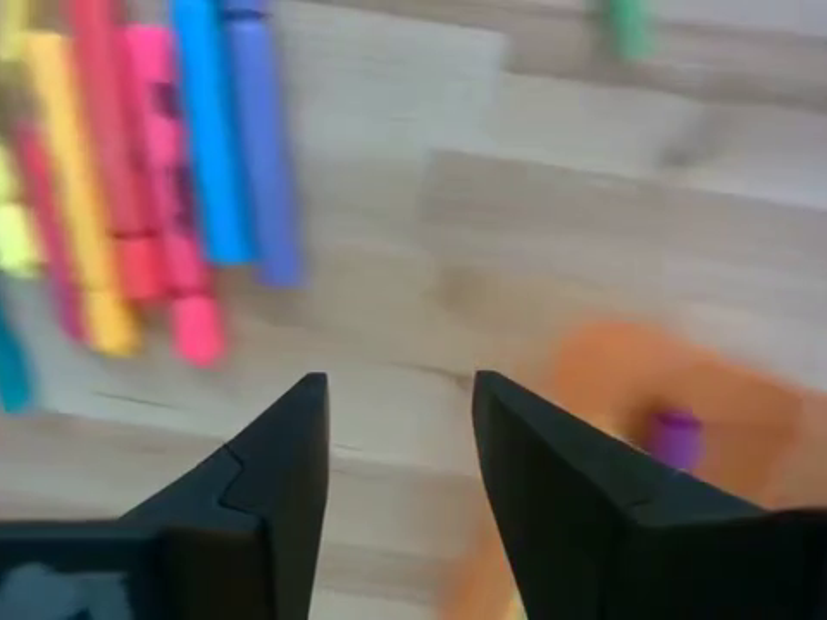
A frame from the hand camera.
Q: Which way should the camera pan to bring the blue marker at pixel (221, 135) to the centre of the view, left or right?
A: left
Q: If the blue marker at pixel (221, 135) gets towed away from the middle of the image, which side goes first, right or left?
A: left
